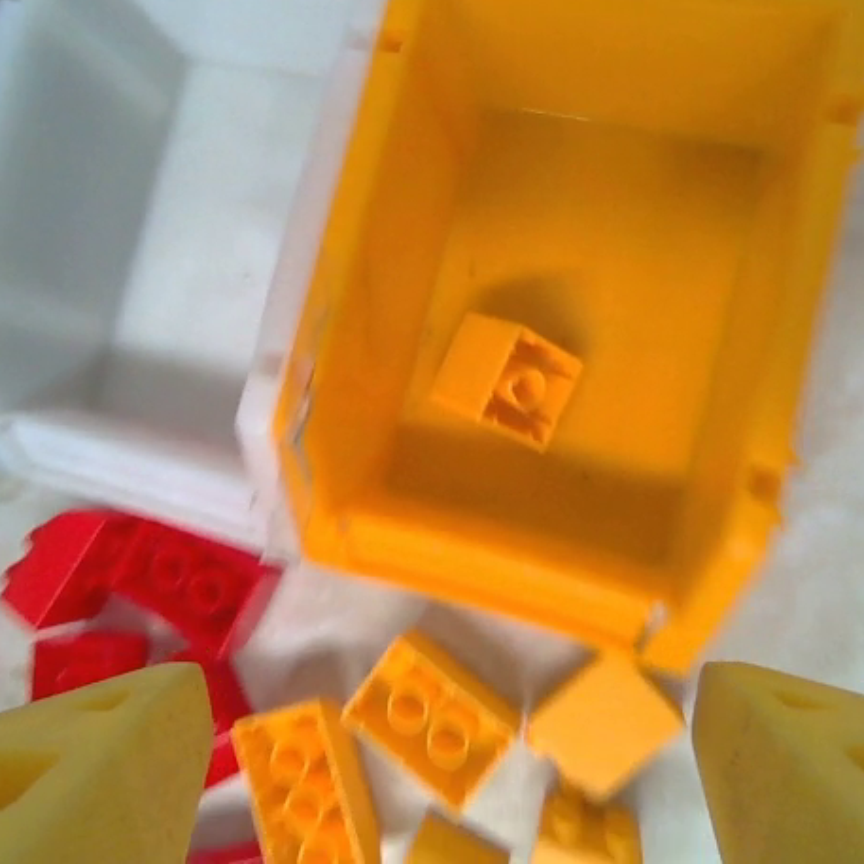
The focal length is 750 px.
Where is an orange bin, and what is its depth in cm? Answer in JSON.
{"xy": [354, 278], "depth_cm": 19.5}
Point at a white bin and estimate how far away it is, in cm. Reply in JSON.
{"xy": [127, 241], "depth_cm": 28.4}
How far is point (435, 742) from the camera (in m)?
0.232
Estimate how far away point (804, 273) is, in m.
0.168
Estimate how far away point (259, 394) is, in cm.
19.1
